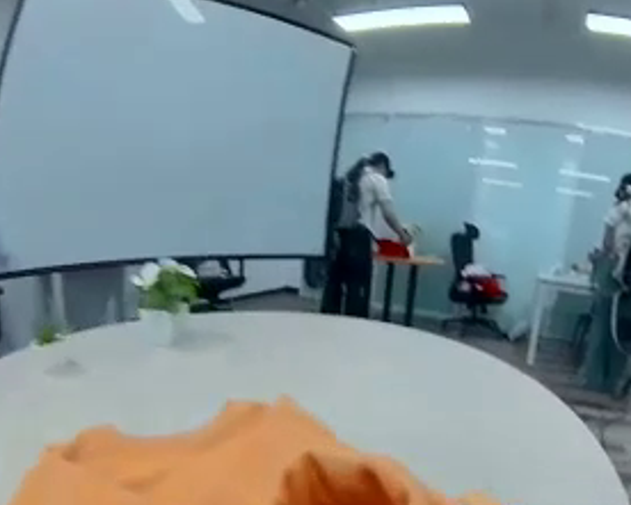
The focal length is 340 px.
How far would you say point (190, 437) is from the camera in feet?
1.148

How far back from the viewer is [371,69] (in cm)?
436.4

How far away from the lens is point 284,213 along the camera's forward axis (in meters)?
1.414

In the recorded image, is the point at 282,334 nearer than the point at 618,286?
Yes

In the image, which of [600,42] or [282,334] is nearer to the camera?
[282,334]

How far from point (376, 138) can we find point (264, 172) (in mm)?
3231

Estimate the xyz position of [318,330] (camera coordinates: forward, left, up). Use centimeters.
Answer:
(76.2, -0.2, -16.4)

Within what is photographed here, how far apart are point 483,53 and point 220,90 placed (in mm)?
3524

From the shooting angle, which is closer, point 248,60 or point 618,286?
point 248,60

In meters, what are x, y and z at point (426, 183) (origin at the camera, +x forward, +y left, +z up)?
(3.886, -1.189, 0.814)

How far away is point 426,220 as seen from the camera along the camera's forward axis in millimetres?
3870

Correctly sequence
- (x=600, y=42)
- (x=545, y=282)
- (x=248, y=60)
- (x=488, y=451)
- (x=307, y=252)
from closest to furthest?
1. (x=488, y=451)
2. (x=248, y=60)
3. (x=307, y=252)
4. (x=545, y=282)
5. (x=600, y=42)

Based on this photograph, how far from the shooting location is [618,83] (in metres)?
2.645

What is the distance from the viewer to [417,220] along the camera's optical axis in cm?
393.0

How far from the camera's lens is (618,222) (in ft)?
5.530

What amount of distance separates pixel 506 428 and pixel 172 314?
572mm

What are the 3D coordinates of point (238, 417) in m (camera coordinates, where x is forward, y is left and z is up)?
(0.367, 0.091, -0.168)

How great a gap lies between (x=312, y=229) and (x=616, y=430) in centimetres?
187.8

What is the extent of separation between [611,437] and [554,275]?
152.0 centimetres

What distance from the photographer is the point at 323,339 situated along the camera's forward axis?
69.5cm

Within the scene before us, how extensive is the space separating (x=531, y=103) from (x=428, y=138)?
1204 millimetres

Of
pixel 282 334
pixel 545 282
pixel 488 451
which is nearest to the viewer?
pixel 488 451

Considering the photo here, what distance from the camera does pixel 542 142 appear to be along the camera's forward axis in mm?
3144
